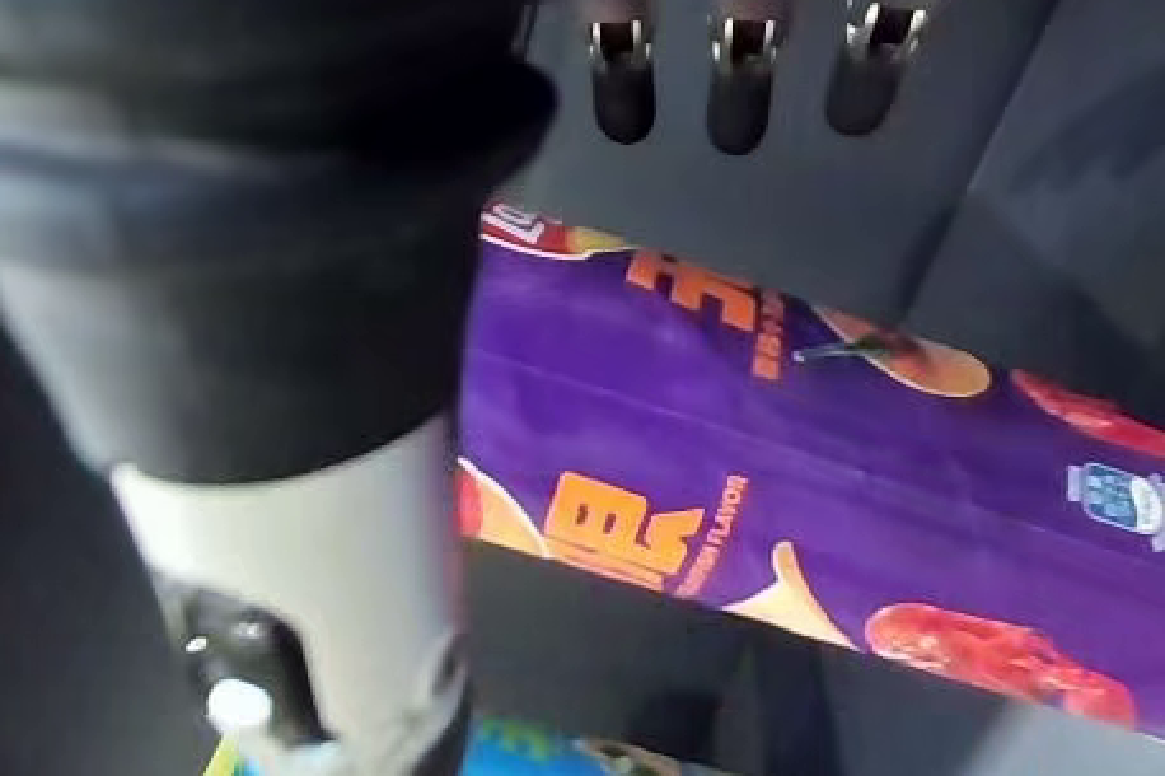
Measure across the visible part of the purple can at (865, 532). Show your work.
Physical size ≈ 5.6 cm
Edges: (833, 642), (923, 342)
Size in pixels = √((923 - 833)² + (642 - 342)²) = 313 px
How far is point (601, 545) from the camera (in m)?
0.127
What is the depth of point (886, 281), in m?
0.327
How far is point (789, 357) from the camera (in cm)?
13.2
